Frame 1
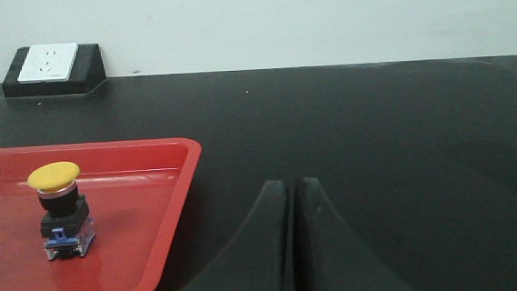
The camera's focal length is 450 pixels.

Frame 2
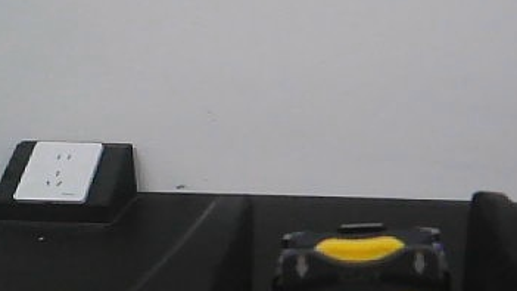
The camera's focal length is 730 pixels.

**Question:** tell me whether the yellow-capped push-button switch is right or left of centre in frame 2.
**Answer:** right

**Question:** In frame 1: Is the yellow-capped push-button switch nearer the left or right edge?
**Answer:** left

